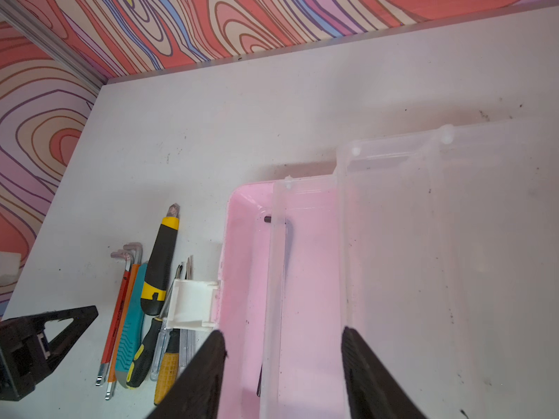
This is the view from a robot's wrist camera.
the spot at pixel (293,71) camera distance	423mm
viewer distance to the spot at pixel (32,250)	506mm
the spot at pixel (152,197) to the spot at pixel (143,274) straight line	135mm
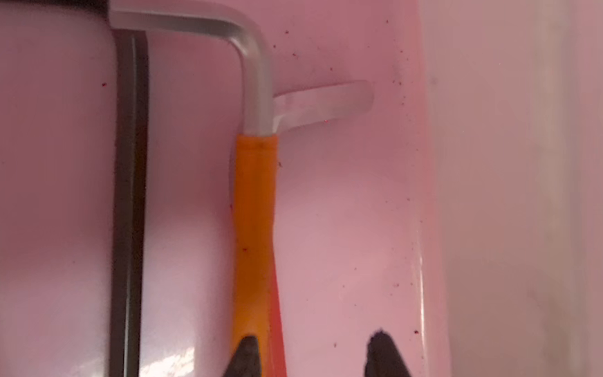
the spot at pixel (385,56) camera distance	165mm
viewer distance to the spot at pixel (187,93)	136mm
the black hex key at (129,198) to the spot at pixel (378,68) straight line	93mm
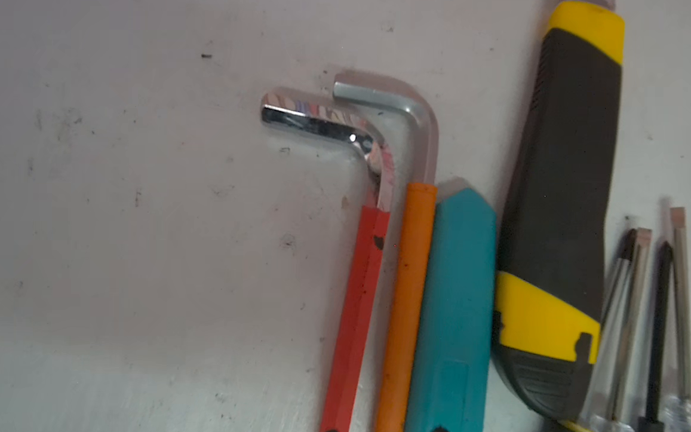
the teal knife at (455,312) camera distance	140mm
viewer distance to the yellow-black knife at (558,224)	137mm
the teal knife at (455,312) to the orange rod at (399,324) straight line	20mm
